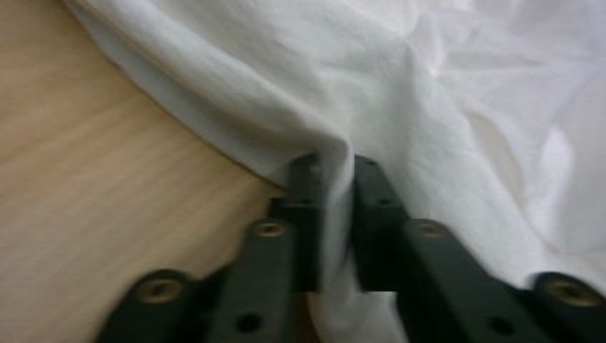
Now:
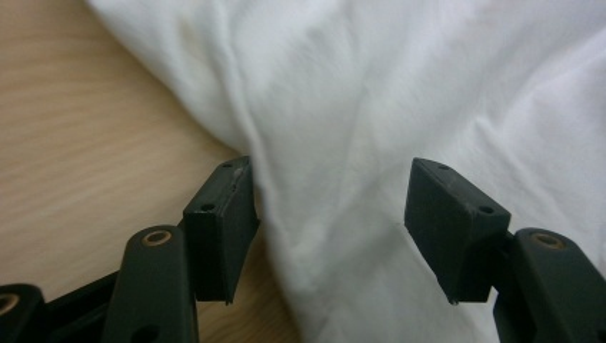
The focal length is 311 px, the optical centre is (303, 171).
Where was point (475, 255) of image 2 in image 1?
on the gripper
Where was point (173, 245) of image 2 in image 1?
on the gripper
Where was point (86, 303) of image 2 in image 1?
on the gripper
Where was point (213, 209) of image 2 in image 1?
on the gripper
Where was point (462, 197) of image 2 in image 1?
on the gripper
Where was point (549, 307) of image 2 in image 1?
on the gripper
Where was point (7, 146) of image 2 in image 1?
out of view
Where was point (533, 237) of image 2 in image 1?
on the gripper
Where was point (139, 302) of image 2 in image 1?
on the gripper
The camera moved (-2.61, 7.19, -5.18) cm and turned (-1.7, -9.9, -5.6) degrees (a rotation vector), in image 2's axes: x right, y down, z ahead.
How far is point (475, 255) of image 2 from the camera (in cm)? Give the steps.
Match in image 1: it moves with the camera, so can't triangulate
Depth by eye ≈ 7.3 cm
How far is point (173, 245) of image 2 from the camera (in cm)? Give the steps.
Match in image 1: it moves with the camera, so can't triangulate
Depth by eye ≈ 6.5 cm
